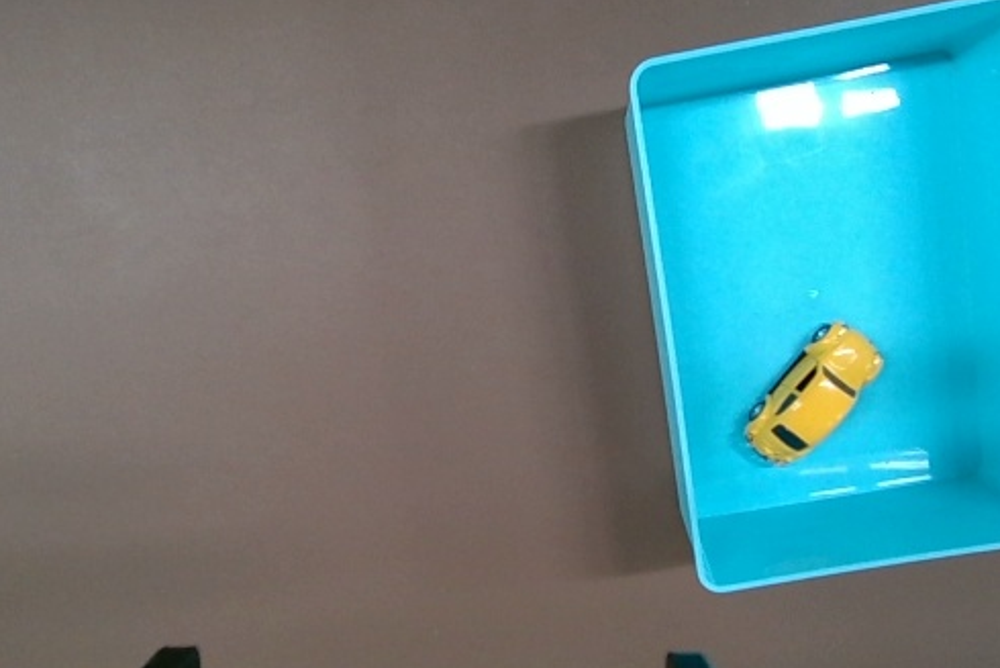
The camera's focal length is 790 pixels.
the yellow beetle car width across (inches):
1.9
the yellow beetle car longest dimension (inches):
4.2
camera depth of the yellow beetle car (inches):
21.2
